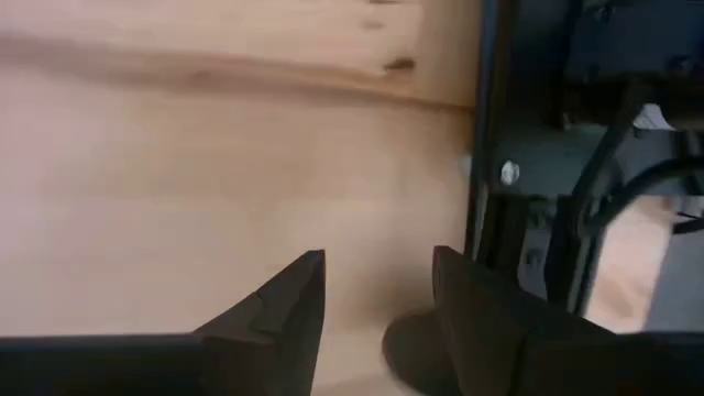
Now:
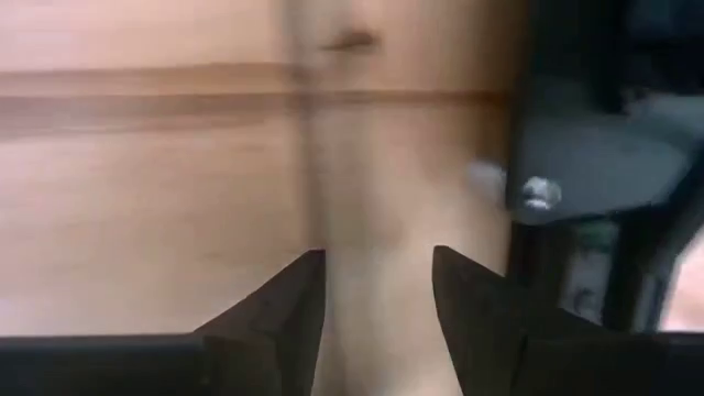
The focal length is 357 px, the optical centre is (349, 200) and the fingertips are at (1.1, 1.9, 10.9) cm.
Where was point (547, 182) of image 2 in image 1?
[514, 167]
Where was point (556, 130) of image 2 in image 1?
[522, 133]
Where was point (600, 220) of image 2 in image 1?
[543, 200]
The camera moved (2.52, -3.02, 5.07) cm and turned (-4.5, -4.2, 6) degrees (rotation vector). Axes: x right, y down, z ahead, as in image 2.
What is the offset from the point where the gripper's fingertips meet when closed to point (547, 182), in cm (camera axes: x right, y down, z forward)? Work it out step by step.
Same point in image 1: (514, 167)
Lens distortion: small
Without the rotation = (514, 167) rotated by (4.5, 4.2, -6) degrees = (543, 117)
Shift in y = 117 − 182 = -65 px
Pixels from centre = 117 − 200 = -83 px
Depth = (focal length × move down − pixels from centre × move ahead) ÷ shift = (357 × (-3.02) − (-83) × 5.07) ÷ (-65) = (-1078.14 − (-420.81)) ÷ (-65) = -657.33 ÷ (-65) = 10.1 cm
Right of the camera = (x − centre x) × depth ÷ focal length = (547 − 349) × 10.1 ÷ 357 = 5.6 cm
Down from the camera = (y − centre y) × depth ÷ focal length = (182 − 200) × 10.1 ÷ 357 = -0.5 cm
From the fingertips = (right, down, depth) − fingertips = (5.6, -0.5, 10.1) − (1.1, 1.9, 10.9) = (4.5, -2.4, -0.8) cm
If I closed now, would that point be between the fingertips? no
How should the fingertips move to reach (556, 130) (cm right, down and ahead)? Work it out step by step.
Same point in image 1: (522, 133)
Lens distortion: small
Without the rotation = (522, 133) rotated by (4.5, 4.2, -6) degrees = (549, 80)
Shift in y = 80 − 130 = -50 px
Pixels from centre = 80 − 200 = -120 px
Depth = (focal length × move down − pixels from centre × move ahead) ÷ shift = (357 × (-3.02) − (-120) × 5.07) ÷ (-50) = (-1078.14 − (-608.4)) ÷ (-50) = -469.74 ÷ (-50) = 9.4 cm
Right of the camera = (x − centre x) × depth ÷ focal length = (556 − 349) × 9.4 ÷ 357 = 5.5 cm
Down from the camera = (y − centre y) × depth ÷ focal length = (130 − 200) × 9.4 ÷ 357 = -1.8 cm
From the fingertips = (right, down, depth) − fingertips = (5.5, -1.8, 9.4) − (1.1, 1.9, 10.9) = (4.4, -3.7, -1.5) cm
If I closed now, would that point be between the fingertips? no
